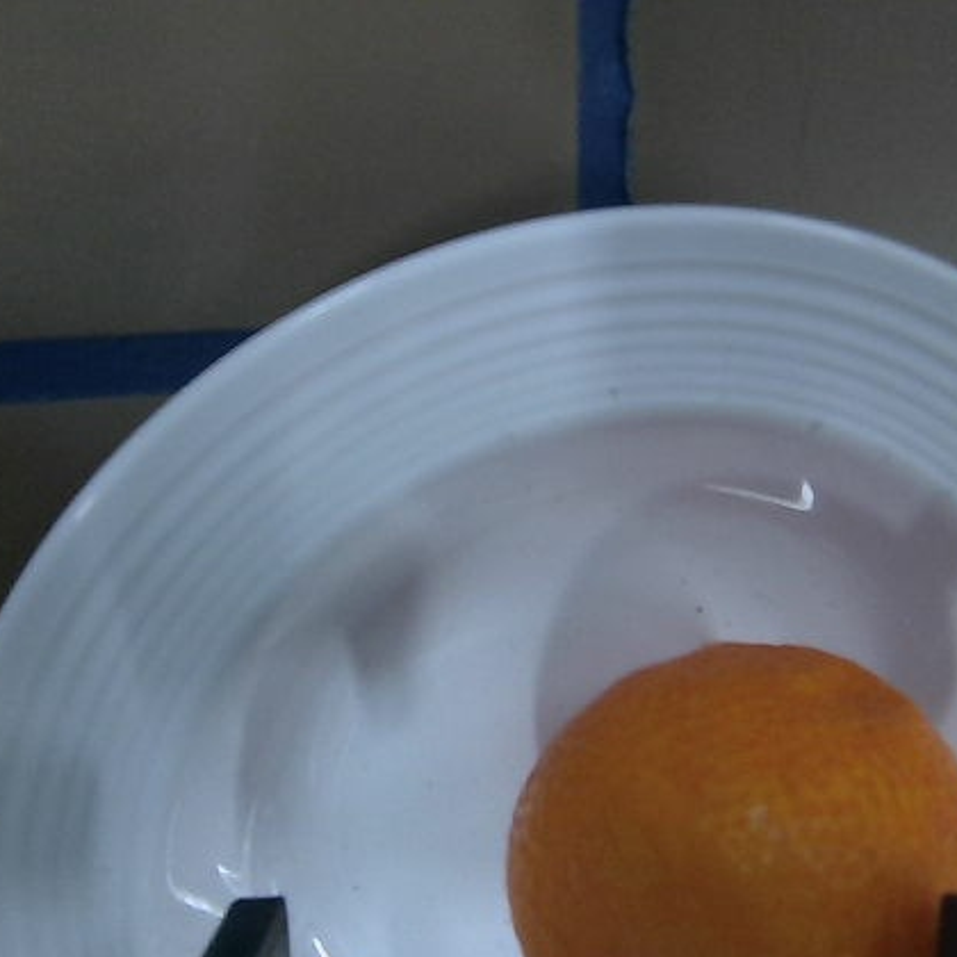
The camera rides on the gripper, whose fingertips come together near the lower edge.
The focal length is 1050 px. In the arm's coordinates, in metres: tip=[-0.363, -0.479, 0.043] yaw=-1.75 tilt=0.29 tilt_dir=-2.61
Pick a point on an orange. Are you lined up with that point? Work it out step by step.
Orange: pixel (748, 830)
Where the gripper would land: (600, 922)
Error right in the image ≈ 0.015 m
Error up in the image ≈ 0.026 m
Image right, in the arm's axes = (cos(yaw), sin(yaw)) = (cos(-1.75), sin(-1.75)) = (-0.178, -0.984)
Image up, in the arm's axes = (-sin(yaw), cos(yaw)) = (0.984, -0.178)
Move = error right * image right + error up * image up = 0.015 * (-0.178, -0.984) + 0.026 * (0.984, -0.178) = (0.023, -0.019) m
Target = tip + move = (-0.363, -0.479) + (0.023, -0.019) = (-0.340, -0.498) m
Distance to move = sqrt(0.023^2 + (-0.019)^2) = 0.030 m
Lined up (within 0.02 m)? 0.030 >= 0.02, so no
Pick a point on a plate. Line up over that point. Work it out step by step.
Plate: pixel (554, 454)
Where the gripper would land: (600, 922)
Error right in the image ≈ -0.003 m
Error up in the image ≈ 0.068 m
Image right, in the arm's axes = (cos(yaw), sin(yaw)) = (cos(-1.75), sin(-1.75)) = (-0.178, -0.984)
Image up, in the arm's axes = (-sin(yaw), cos(yaw)) = (0.984, -0.178)
Move = error right * image right + error up * image up = -0.003 * (-0.178, -0.984) + 0.068 * (0.984, -0.178) = (0.067, -0.009) m
Target = tip + move = (-0.363, -0.479) + (0.067, -0.009) = (-0.296, -0.488) m
Distance to move = sqrt(0.067^2 + (-0.009)^2) = 0.068 m
Lined up to begin with (within 0.02 m)? 0.068 >= 0.02, so no
